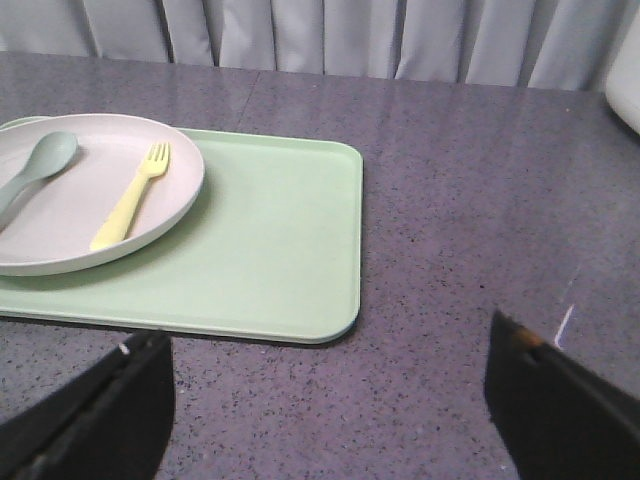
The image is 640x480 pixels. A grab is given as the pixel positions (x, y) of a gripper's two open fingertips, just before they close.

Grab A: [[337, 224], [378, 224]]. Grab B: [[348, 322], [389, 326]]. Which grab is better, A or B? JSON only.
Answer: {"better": "A", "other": "off_balance"}

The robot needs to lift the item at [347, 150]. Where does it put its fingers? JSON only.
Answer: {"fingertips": [[343, 226], [372, 228]]}

